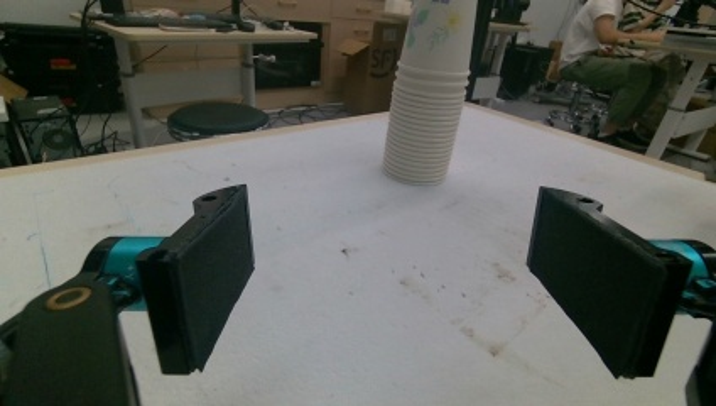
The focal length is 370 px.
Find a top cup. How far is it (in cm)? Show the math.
Pixel: (441, 26)
Edge pixels: (407, 30), (471, 37)
Apparent span = sqrt((471 - 407)**2 + (37 - 30)**2) = 64 px
Actual span ~ 5.8 cm
Depth = focal length * actual span / apparent span = 370 * 5.8 / 64 = 33.5 cm
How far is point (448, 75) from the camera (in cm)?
33.2
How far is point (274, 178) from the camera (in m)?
0.364
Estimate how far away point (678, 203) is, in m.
0.408
